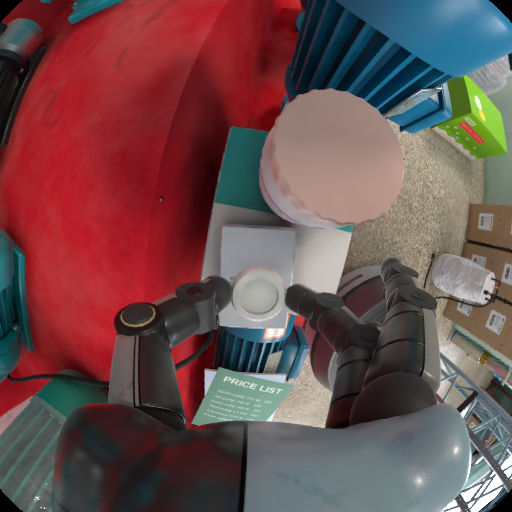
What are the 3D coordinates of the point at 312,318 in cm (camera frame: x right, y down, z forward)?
(3.9, 4.3, 13.5)

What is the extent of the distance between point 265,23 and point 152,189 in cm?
65.0

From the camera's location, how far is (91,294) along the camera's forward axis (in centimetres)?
18.2

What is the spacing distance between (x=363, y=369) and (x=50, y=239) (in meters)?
0.325

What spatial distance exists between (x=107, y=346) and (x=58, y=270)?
11.4 centimetres

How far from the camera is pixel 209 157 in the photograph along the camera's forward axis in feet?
0.986

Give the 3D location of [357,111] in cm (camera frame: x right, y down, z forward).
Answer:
(6.2, -8.8, 9.5)

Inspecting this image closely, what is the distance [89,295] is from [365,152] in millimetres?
287

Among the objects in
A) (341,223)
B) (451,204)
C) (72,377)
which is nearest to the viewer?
(341,223)

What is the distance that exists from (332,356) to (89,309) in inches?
27.62

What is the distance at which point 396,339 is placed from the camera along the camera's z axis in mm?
53

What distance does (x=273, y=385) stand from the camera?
1.394 feet

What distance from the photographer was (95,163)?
0.155 metres

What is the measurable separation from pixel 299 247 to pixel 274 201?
87mm

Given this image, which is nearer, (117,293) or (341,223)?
(341,223)

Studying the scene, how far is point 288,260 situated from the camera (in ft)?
0.670

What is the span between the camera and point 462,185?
0.791 m

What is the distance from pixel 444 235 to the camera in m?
0.852

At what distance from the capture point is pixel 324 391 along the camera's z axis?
102.9 centimetres

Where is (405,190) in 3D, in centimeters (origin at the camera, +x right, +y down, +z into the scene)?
(73.7, -32.3, 81.0)

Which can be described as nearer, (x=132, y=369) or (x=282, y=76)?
(x=132, y=369)

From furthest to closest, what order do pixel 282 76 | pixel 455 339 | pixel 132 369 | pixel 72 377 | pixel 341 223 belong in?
pixel 455 339 > pixel 282 76 > pixel 72 377 > pixel 341 223 > pixel 132 369

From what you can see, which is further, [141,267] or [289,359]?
[289,359]
